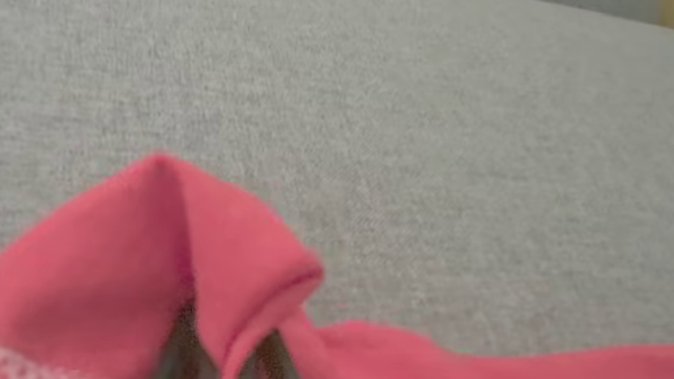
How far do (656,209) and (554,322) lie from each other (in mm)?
64

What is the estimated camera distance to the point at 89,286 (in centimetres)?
9.0

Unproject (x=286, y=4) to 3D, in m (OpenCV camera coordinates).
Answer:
(-0.017, -0.059, 0.211)

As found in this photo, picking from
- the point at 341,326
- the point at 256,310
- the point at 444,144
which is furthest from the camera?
the point at 444,144

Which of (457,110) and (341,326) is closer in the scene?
(341,326)

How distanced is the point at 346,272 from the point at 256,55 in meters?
0.077

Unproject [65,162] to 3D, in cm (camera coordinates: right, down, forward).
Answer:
(-5.6, -0.6, 12.7)

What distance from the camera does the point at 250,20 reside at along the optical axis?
195mm

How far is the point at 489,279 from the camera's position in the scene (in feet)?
0.477

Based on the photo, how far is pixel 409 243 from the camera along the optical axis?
145 millimetres

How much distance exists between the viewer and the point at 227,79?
0.549ft

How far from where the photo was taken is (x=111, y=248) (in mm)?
94

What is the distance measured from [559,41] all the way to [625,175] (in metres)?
0.082

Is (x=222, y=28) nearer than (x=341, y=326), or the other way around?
(x=341, y=326)

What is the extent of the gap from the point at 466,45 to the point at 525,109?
0.120 feet

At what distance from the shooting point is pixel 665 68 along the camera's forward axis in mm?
273

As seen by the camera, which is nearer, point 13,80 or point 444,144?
point 13,80

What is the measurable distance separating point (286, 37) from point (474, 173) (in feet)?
0.221

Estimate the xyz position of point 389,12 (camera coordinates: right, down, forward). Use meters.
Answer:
(0.017, -0.060, 0.232)

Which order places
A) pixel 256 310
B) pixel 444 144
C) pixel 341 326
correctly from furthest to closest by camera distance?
pixel 444 144 → pixel 341 326 → pixel 256 310

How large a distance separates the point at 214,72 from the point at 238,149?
0.100 ft

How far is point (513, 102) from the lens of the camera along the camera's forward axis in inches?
8.18

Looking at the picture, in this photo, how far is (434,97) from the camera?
0.637ft
